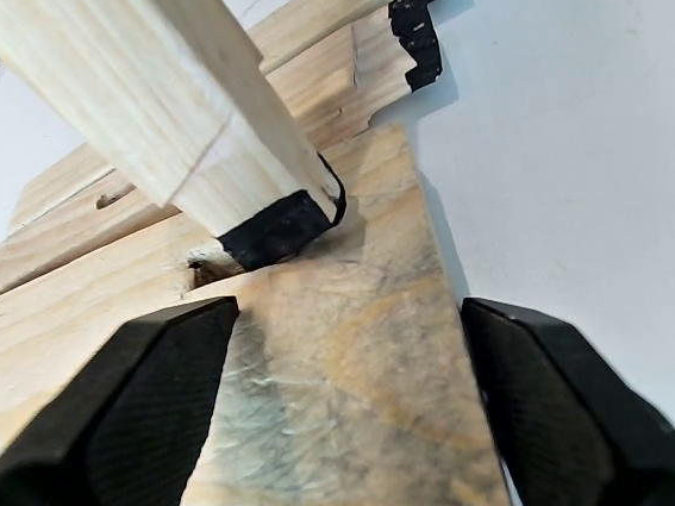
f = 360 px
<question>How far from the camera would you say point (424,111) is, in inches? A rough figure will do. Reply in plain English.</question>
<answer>Point (424,111) is at a depth of 6 in.</answer>
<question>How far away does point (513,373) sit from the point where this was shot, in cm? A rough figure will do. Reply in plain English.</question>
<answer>The depth of point (513,373) is 6 cm.</answer>
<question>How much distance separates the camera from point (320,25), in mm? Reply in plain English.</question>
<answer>The z-distance from the camera to point (320,25) is 175 mm.</answer>
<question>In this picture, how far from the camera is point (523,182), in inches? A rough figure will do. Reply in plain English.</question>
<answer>The depth of point (523,182) is 5 in.</answer>
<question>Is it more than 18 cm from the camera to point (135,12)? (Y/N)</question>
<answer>N</answer>
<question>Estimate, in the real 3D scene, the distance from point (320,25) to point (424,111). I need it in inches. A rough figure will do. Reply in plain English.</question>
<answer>The actual distance between point (320,25) and point (424,111) is close to 3 in.</answer>
